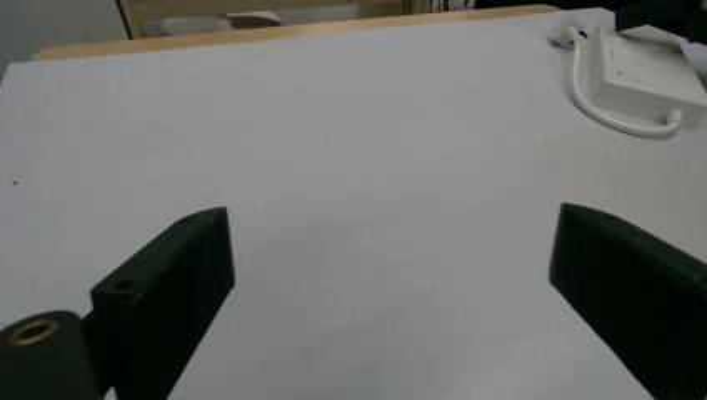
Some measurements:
Question: Now find how far the surface at (244, 292) is from the surface at (94, 227). Tell me briefly.
Answer: About 99 millimeters, straight-line.

Question: Estimate how far from the lens the surface at (94, 227) is. Tell me briefly.
Answer: 201 millimeters or so.

Question: Estimate depth: the surface at (504, 242). Tell me briefly.
Answer: About 213 millimeters.

Question: How far is the surface at (391, 382) from the surface at (137, 19)? Answer in a sentence.
Answer: That's roughly 1471 millimeters.

Question: distance camera the surface at (137, 19)
Tell me briefly.
Answer: Depth: 1215 millimeters.

